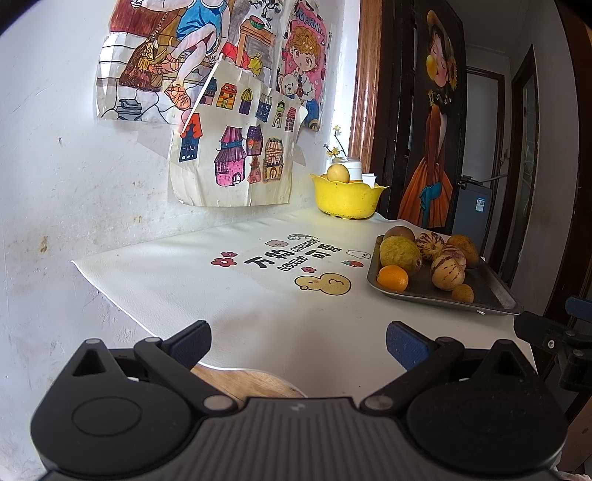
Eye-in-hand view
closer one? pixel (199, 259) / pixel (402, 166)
Pixel (199, 259).
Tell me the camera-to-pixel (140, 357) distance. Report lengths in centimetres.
7.4cm.
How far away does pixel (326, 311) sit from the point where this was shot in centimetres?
24.6cm.
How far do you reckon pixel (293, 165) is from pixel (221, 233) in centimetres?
32.6cm.
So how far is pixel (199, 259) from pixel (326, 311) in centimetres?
17.3cm.
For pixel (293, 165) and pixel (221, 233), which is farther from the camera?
Pixel (293, 165).
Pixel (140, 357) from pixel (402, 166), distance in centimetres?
113.2cm.
